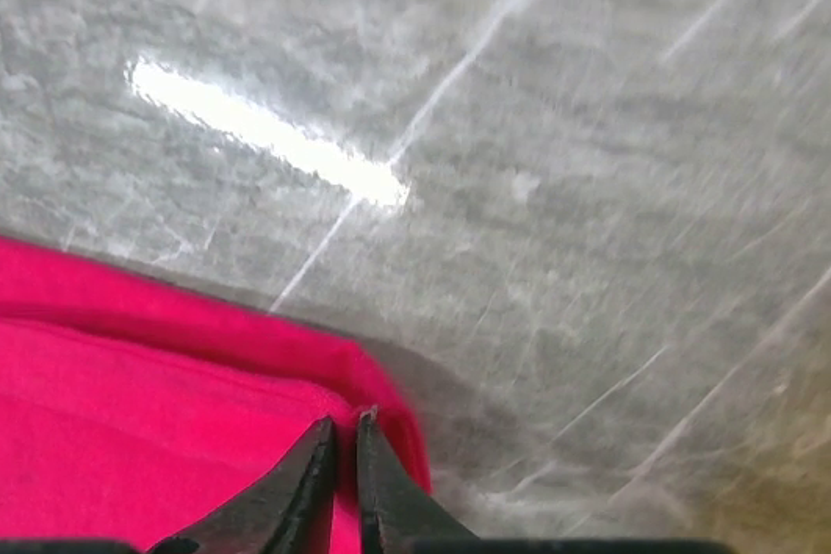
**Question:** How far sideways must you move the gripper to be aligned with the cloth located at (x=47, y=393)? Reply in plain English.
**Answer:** The off-center distance of the cloth from the gripper centerline is 11.1 centimetres left.

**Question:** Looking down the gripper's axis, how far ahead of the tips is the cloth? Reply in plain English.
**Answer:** For the fingertips to be even with the cloth, the arm must advance 5.0 centimetres.

